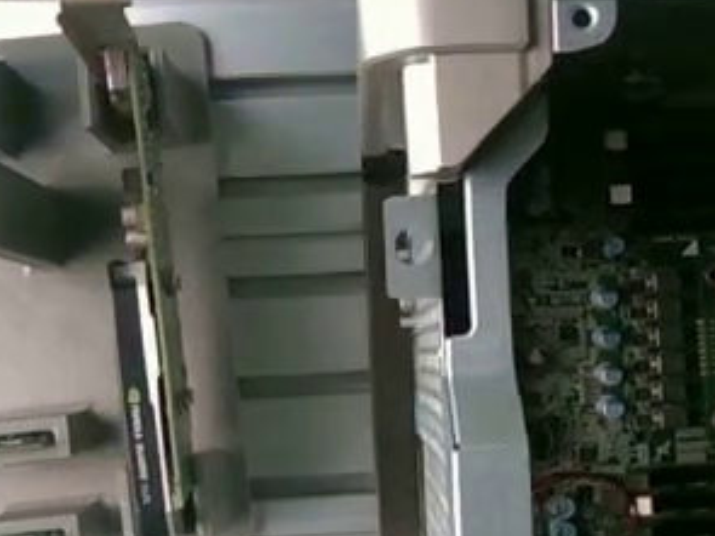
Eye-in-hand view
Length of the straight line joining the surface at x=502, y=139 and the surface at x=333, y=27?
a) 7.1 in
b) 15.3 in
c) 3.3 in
a) 7.1 in
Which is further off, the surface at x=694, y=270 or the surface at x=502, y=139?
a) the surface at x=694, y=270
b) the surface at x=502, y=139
a) the surface at x=694, y=270
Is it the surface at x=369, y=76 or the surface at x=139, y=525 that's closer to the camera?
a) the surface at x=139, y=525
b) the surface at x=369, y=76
b) the surface at x=369, y=76
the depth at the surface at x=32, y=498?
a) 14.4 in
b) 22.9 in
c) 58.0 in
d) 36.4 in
a) 14.4 in
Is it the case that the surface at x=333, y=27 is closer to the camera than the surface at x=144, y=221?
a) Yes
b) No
b) No
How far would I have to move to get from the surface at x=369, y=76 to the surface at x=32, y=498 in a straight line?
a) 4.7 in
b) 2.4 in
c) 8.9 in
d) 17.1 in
c) 8.9 in
